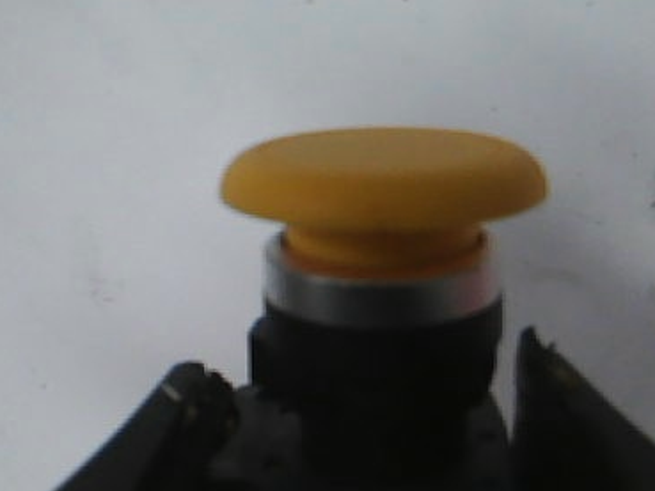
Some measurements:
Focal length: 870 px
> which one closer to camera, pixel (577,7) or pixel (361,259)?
pixel (361,259)
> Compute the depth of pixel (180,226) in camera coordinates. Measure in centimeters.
Around 21.1 centimeters.
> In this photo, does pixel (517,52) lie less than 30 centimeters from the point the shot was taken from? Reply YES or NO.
YES
